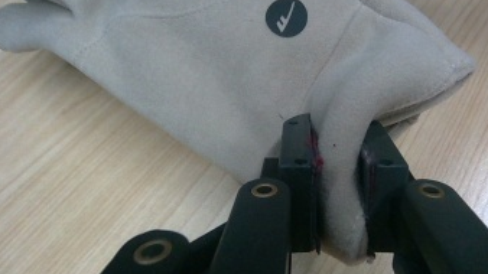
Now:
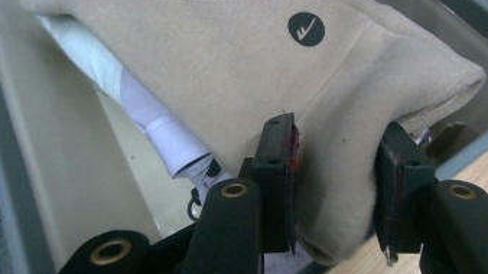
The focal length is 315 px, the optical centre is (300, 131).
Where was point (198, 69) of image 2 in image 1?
moved
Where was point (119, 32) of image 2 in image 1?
moved
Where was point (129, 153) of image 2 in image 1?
out of view
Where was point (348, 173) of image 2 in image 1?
moved
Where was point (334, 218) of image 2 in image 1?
moved
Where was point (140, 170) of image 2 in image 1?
out of view
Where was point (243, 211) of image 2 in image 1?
on the gripper
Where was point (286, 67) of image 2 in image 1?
moved
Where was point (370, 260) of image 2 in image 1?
out of view
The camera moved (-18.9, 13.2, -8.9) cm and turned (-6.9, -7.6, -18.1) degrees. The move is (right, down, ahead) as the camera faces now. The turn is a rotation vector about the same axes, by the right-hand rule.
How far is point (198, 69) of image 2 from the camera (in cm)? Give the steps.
Same point in image 1: it moved, so can't triangulate
Estimated depth ~ 10.4 cm
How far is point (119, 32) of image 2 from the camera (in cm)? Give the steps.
Same point in image 1: it moved, so can't triangulate
Estimated depth ~ 11.1 cm
